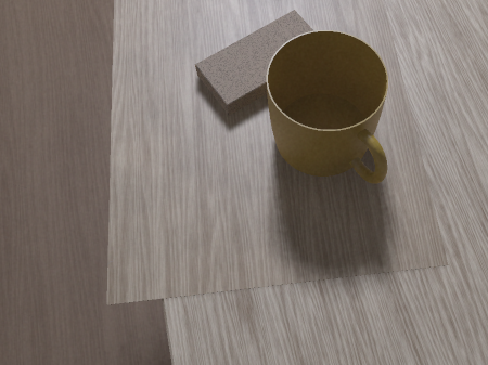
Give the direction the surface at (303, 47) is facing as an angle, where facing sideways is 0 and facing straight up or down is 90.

0 degrees

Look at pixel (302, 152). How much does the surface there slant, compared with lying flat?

87 degrees

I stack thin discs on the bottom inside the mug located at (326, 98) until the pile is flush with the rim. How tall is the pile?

8.9 cm

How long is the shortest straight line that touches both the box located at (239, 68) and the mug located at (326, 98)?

2.1 cm

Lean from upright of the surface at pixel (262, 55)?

90 degrees

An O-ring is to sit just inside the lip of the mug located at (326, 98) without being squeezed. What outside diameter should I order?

9.6 cm

